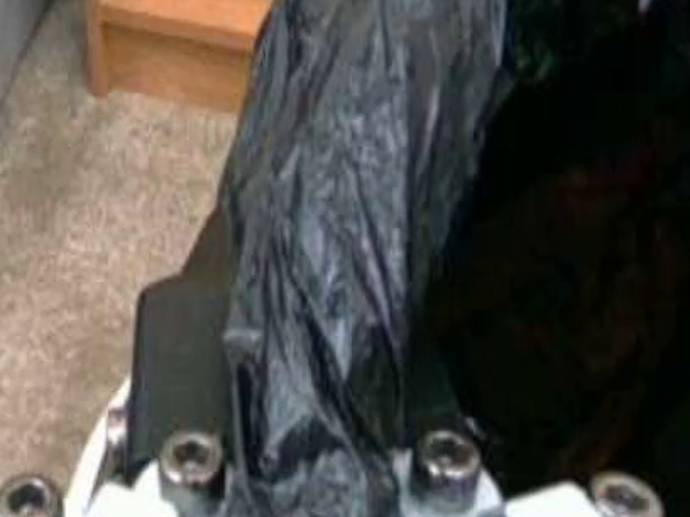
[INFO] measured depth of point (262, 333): 0.10 m.
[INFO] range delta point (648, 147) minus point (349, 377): 0.10 m.
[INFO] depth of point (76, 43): 0.72 m.
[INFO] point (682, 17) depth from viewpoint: 0.18 m.
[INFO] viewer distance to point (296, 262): 0.10 m.
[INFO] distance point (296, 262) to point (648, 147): 0.12 m.
